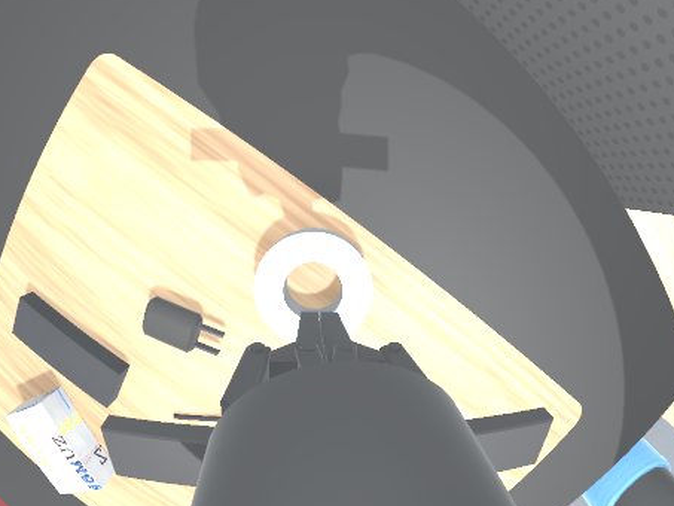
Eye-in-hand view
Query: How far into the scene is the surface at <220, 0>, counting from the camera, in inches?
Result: Around 8 inches.
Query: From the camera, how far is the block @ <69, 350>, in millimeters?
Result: Around 210 millimeters.
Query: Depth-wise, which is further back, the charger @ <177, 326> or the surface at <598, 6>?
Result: The surface at <598, 6>, I'd say.
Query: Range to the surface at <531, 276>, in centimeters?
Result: Approximately 22 centimeters.
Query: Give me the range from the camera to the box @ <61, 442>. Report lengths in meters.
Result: Looks like 0.21 meters.
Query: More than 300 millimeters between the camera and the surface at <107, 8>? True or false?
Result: false
